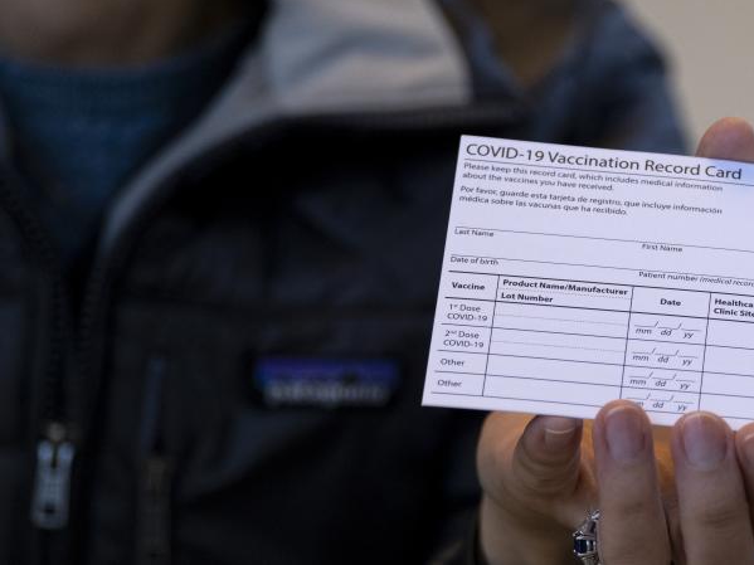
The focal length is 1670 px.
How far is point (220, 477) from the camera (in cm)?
54.0
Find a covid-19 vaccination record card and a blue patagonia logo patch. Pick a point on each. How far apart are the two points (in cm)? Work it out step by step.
Covid-19 vaccination record card: pixel (650, 287), depth ~ 41.4 cm
Blue patagonia logo patch: pixel (325, 381), depth ~ 55.3 cm
Difference across the image ~ 10.3 cm
Depth difference = 55.3 - 41.4 = 13.9 cm
Distance = sqrt(difference across the image**2 + depth difference**2) = sqrt(10.3**2 + 13.9**2) = 17.3 cm
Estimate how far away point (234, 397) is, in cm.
54.8
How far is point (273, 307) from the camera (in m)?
0.552
